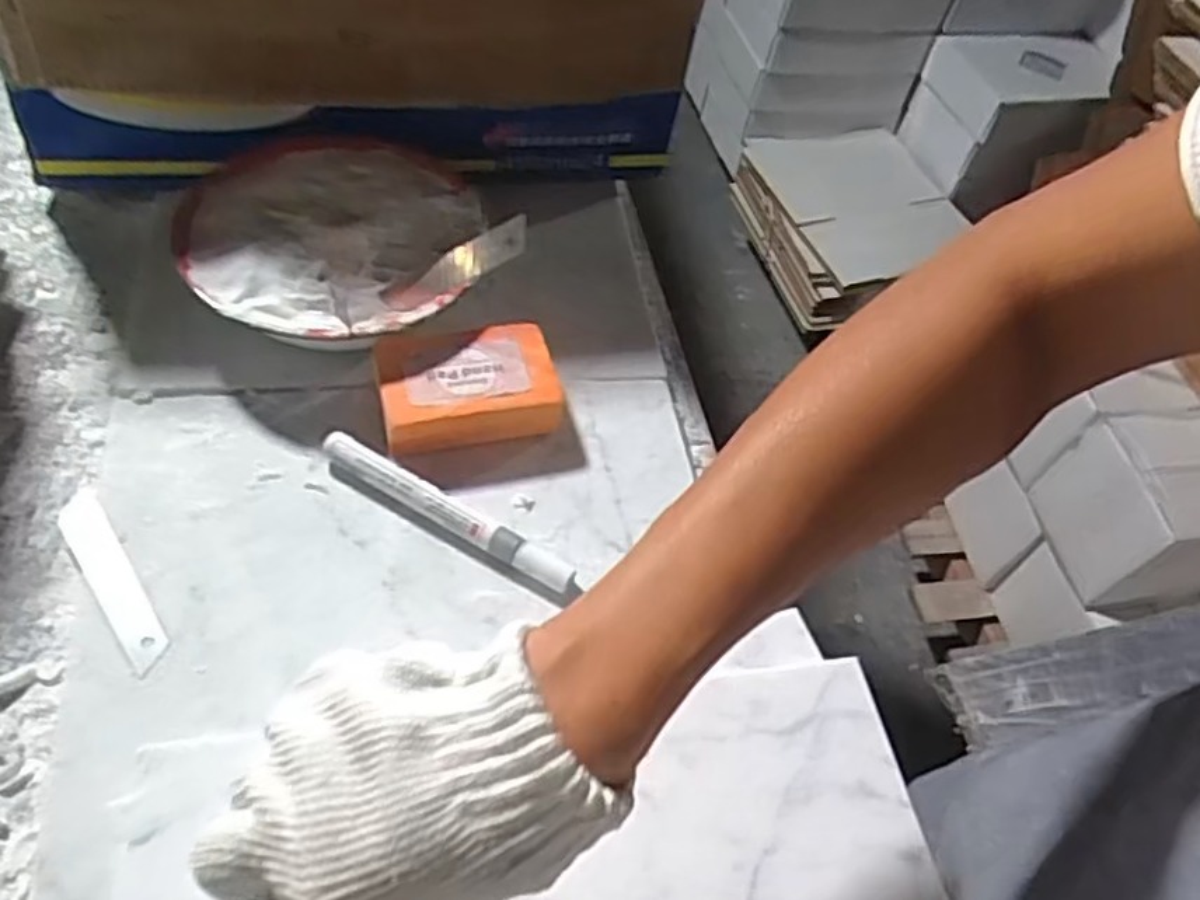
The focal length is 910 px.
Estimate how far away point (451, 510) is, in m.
0.449
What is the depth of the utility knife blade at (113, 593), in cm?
42.8
